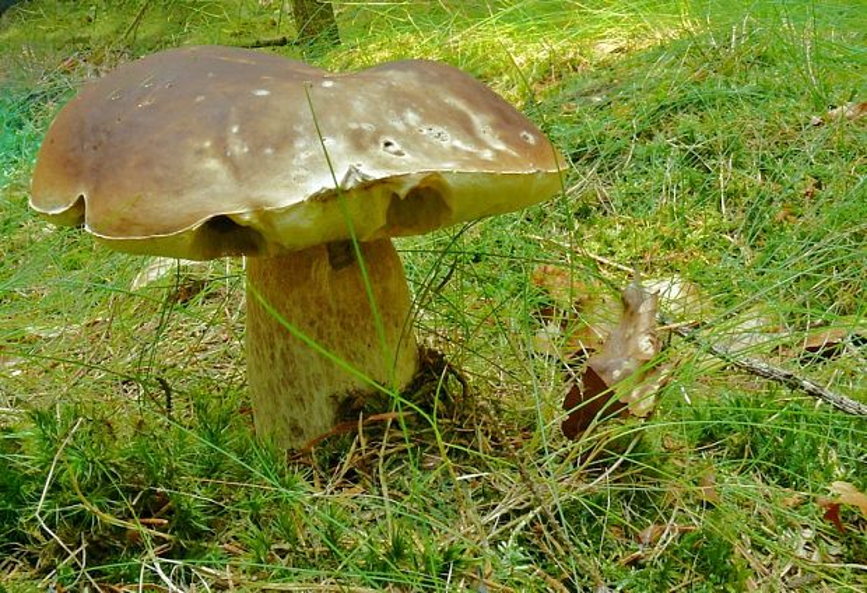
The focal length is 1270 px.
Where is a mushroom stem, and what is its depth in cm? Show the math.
Location: (332, 326)
Endpoints: (271, 437), (375, 241)
Span in the image = sqrt((375 - 271)**2 + (437 - 241)**2) = 222 px
Actual span ~ 7.8 cm
Depth = focal length * actual span / span in the image = 1270 * 7.8 / 222 = 44.6 cm
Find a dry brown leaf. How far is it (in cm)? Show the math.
Location: (620, 367)
Endpoints: (574, 438), (656, 295)
Span in the image = sqrt((656 - 574)**2 + (438 - 295)**2) = 165 px
Actual span ~ 5.7 cm
Depth = focal length * actual span / span in the image = 1270 * 5.7 / 165 = 43.9 cm
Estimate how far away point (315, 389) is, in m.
0.447
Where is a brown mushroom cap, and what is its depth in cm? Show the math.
Location: (274, 147)
Endpoints: (39, 160), (555, 151)
Span in the image = sqrt((555 - 39)**2 + (160 - 151)**2) = 516 px
Actual span ~ 15.6 cm
Depth = focal length * actual span / span in the image = 1270 * 15.6 / 516 = 38.4 cm
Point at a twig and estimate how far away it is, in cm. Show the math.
Location: (772, 372)
Endpoints: (660, 320), (866, 413)
Span in the image = sqrt((866 - 660)**2 + (413 - 320)**2) = 226 px
Actual span ~ 7.8 cm
Depth = focal length * actual span / span in the image = 1270 * 7.8 / 226 = 43.8 cm
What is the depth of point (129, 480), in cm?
41.3
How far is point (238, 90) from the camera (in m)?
0.392
